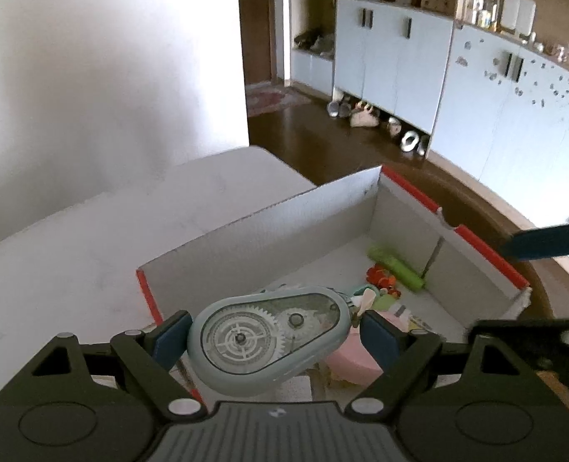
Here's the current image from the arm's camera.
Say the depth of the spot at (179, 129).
3.7 feet
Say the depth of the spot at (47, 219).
1.4 feet
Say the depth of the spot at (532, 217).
4.5 feet
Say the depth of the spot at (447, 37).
4.4 feet
